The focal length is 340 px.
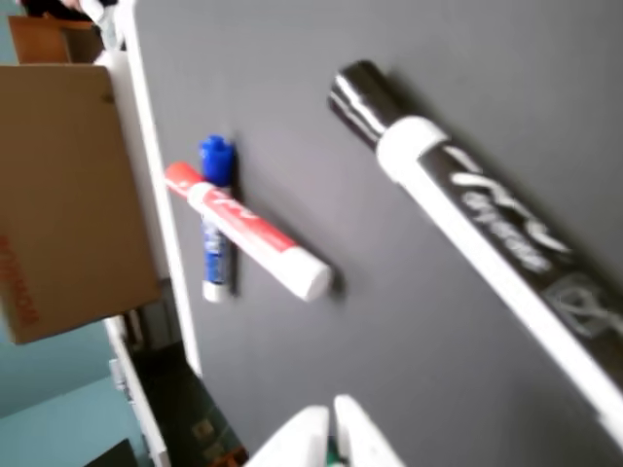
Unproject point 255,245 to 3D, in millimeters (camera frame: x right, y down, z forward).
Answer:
(-24, 3, 152)

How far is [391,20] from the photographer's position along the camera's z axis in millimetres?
90

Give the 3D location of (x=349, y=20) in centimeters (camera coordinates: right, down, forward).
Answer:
(1.2, -6.5, 10.1)

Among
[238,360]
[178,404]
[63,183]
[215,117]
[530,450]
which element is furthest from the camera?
[178,404]

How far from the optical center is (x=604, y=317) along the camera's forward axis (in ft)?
0.200

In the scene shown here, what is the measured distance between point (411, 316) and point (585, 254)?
0.054 metres

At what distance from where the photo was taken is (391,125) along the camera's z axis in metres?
0.084

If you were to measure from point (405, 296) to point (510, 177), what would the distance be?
50 mm

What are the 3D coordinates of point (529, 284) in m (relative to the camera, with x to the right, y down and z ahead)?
(0.043, 0.009, 0.067)

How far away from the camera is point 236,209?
16.4cm

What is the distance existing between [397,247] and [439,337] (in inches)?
1.19

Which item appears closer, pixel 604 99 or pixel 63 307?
pixel 604 99

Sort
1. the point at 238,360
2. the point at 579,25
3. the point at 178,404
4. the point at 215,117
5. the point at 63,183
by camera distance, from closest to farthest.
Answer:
1. the point at 579,25
2. the point at 215,117
3. the point at 238,360
4. the point at 63,183
5. the point at 178,404

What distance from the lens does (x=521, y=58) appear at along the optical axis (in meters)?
0.069

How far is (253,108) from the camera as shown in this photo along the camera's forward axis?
16.1 cm

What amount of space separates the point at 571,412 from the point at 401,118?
81 millimetres

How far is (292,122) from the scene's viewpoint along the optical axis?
13.8 cm

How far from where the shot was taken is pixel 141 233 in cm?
62.7

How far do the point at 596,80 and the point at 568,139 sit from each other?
0.44 inches

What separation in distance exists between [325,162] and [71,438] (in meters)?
2.962

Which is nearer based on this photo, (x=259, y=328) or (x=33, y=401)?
(x=259, y=328)

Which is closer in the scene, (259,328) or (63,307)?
(259,328)

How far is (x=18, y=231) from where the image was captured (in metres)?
0.500
